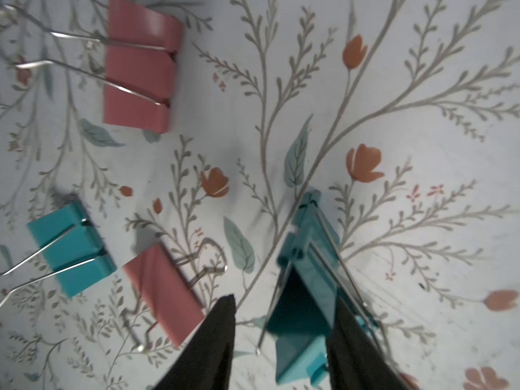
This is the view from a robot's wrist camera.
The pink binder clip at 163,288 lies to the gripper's left.
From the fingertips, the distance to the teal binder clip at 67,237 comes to 14.7 centimeters.
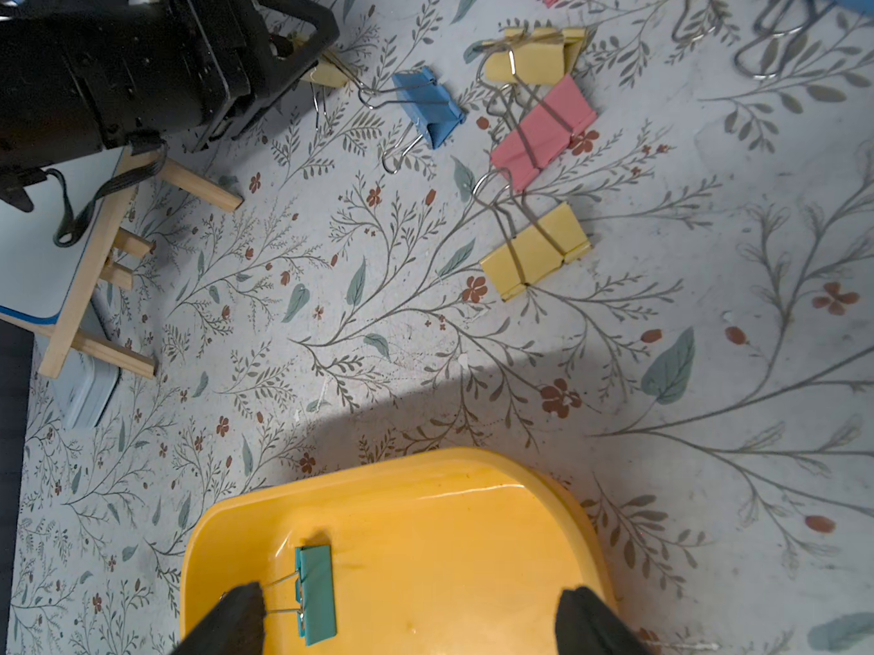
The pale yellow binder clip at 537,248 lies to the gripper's right.
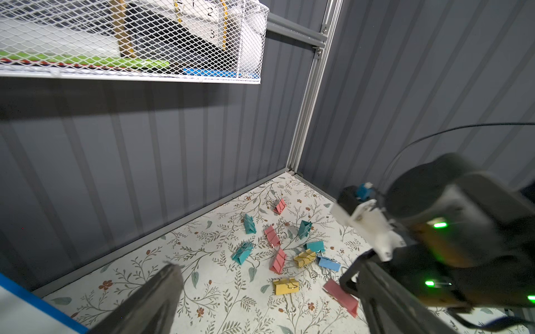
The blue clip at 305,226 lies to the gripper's right.
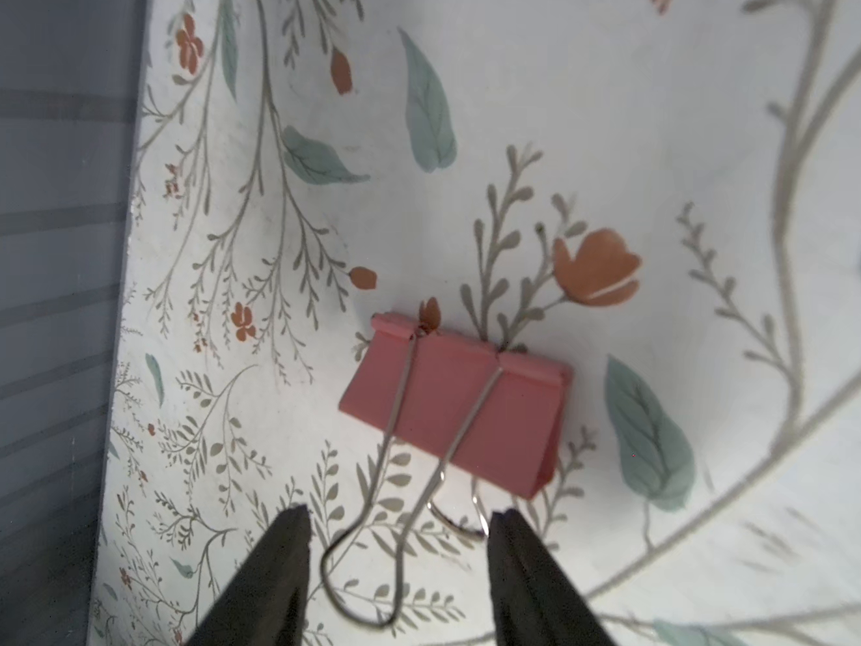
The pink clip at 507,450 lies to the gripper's right.
